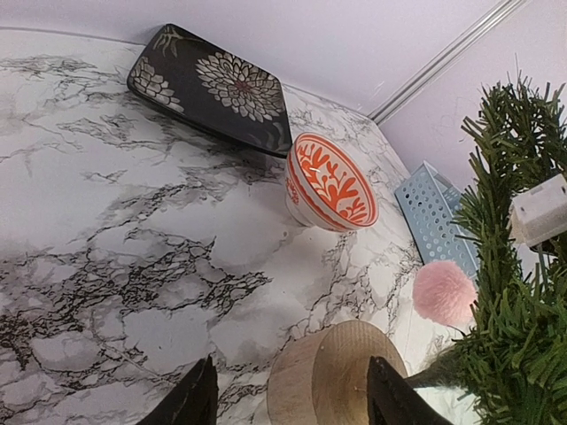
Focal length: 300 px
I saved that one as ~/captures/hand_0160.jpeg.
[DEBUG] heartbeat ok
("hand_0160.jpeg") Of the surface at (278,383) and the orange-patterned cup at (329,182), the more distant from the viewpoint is the orange-patterned cup at (329,182).
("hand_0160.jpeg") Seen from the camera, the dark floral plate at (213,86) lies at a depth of 33.6 centimeters.
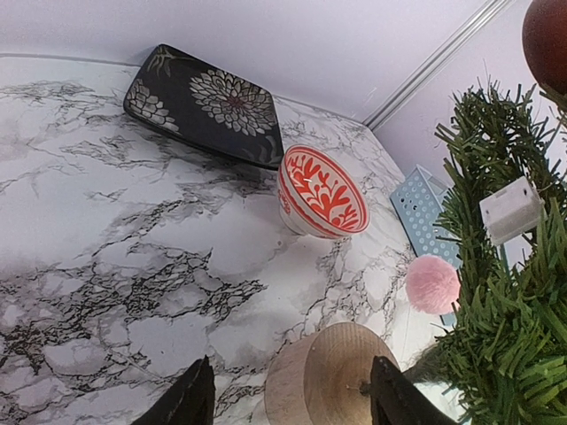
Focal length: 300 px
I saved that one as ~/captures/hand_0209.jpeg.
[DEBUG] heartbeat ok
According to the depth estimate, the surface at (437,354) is 13.9 centimeters from the camera.
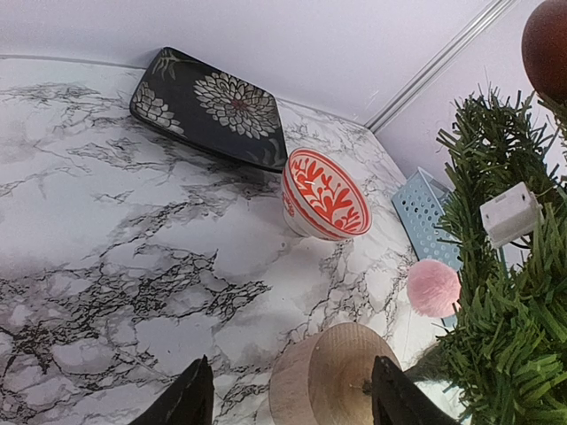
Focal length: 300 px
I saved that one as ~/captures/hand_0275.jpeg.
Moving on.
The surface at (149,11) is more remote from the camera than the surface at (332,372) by 11.1 centimeters.
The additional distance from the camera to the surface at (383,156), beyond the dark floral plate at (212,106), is 33.5 centimeters.
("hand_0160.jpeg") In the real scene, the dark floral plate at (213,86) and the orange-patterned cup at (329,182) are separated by 18.5 centimeters, point to point.
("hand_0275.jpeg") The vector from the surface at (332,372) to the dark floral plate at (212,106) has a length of 33.4 centimeters.
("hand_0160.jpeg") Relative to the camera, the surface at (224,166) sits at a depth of 28.6 centimeters.
